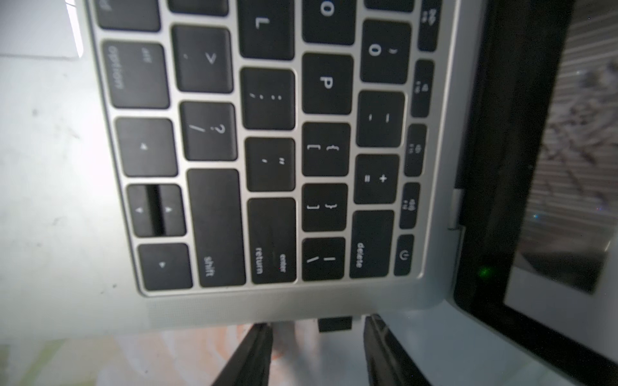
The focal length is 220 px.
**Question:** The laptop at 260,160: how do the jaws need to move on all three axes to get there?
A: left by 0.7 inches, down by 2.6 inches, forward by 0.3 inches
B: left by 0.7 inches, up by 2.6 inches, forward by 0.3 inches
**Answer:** B

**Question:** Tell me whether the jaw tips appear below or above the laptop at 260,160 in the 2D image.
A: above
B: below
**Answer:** B

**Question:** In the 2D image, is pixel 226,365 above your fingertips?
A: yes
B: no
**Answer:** B

